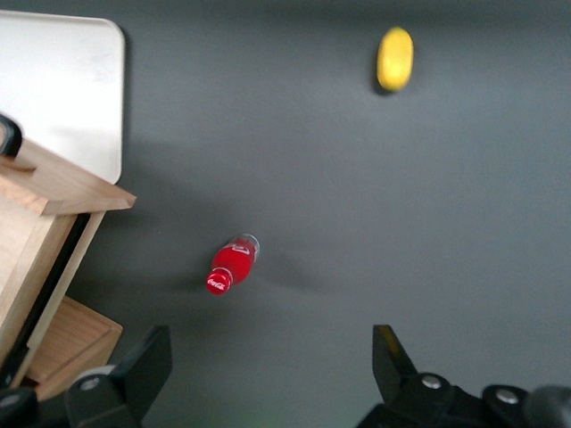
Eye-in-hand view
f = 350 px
In the real scene, the point at (398, 74) and the point at (238, 148) are separated by 27.5cm, point to point.
Behind the red bottle at (230, 267), at a greater camera distance, sits the point at (71, 93), by 12.1cm.
From the lens, the point at (57, 25) is about 55.1cm away.
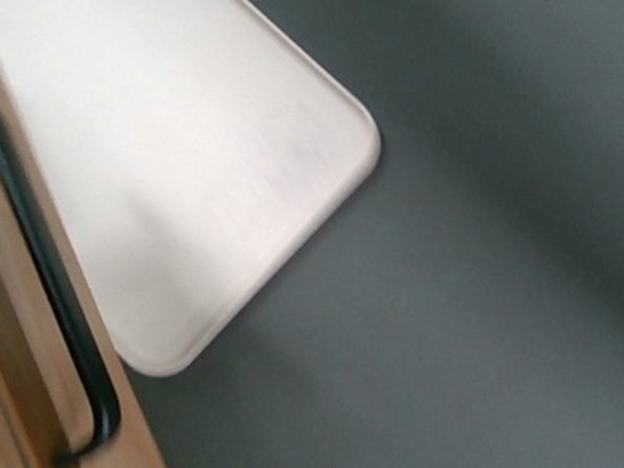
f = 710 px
In the real scene, the point at (97, 125) and the cream tray at (161, 136) are separated by 5.3cm, point to point.
From the lens, the point at (412, 172) is about 55.9cm away.
